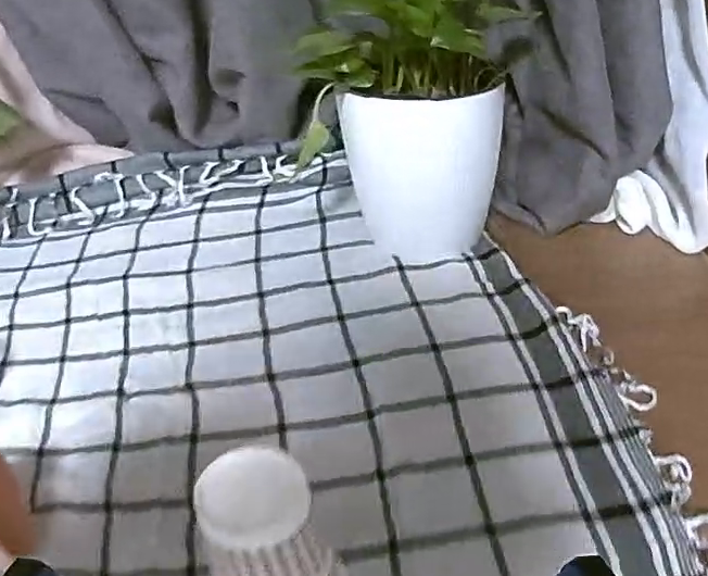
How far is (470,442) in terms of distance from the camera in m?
0.417

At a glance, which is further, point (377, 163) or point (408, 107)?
point (377, 163)

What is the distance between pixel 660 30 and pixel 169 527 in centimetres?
54.4

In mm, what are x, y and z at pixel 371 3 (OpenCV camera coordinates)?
(16, -212, 468)

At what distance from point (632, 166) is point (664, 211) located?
58 millimetres

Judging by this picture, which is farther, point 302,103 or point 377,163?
point 302,103

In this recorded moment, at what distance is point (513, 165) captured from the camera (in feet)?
2.081

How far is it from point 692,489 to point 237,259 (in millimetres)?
432

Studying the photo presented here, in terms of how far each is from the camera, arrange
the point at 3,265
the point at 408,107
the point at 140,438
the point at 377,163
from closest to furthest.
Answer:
the point at 140,438 → the point at 408,107 → the point at 377,163 → the point at 3,265

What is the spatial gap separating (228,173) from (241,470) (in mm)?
472

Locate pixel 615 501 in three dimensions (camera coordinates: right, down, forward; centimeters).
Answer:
(16.0, 12.4, 36.9)

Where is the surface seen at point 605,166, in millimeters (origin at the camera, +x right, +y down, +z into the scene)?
(230, -115, 580)

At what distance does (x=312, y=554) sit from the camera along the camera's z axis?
29.5 centimetres

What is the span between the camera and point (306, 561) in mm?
292

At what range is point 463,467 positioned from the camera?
401 millimetres

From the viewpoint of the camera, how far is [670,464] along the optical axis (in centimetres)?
38.7

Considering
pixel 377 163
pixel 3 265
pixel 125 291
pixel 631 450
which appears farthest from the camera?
pixel 3 265

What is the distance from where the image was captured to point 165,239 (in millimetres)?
660

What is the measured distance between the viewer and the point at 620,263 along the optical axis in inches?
22.88

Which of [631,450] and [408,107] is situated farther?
[408,107]

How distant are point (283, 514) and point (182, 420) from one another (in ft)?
0.644

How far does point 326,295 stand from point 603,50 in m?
0.316

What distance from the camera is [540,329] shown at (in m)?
0.497
